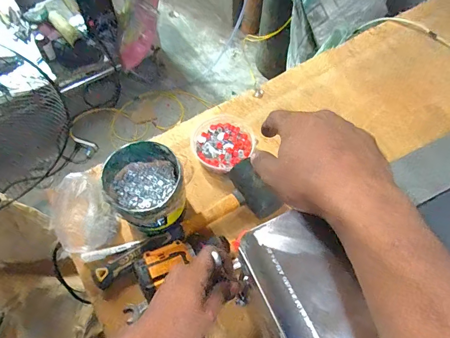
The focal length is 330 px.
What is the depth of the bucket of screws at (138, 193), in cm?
52.6
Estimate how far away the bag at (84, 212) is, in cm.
52.1
